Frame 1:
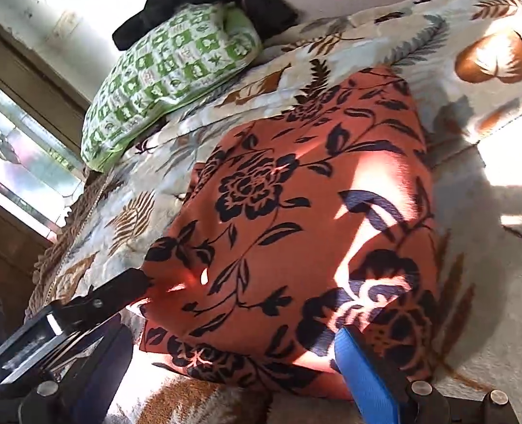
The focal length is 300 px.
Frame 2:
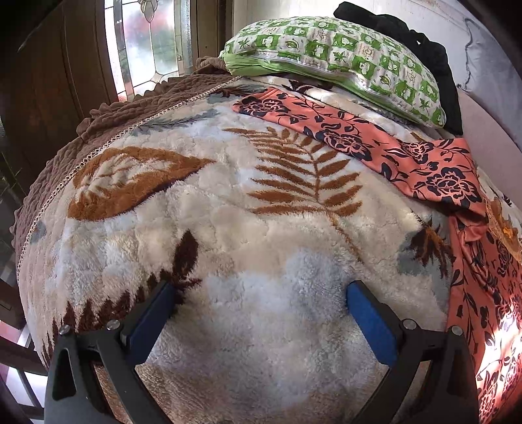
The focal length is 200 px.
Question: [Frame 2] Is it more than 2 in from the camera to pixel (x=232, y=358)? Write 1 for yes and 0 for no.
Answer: 1

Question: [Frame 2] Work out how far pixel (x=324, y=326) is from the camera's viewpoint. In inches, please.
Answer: 3.6 in or so.

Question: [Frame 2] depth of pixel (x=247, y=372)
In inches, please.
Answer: 3.2 in, roughly.

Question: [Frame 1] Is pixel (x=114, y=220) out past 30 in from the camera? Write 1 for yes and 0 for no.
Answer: 0

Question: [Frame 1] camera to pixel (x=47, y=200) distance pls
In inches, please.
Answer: I'd say 36.8 in.

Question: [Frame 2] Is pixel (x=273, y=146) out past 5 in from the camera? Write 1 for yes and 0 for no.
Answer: 1

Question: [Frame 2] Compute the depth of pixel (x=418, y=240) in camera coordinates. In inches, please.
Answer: The depth is 5.5 in.

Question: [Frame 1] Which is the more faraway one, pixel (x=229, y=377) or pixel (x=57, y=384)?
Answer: Pixel (x=229, y=377) is the farther one.

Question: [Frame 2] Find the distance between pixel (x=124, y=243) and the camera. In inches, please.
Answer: Pixel (x=124, y=243) sits about 4.6 in away.

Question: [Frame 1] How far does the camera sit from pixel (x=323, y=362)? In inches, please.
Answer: It's roughly 5.0 in from the lens.

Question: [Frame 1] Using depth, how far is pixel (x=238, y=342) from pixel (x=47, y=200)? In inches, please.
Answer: Straight line: 44.2 in.

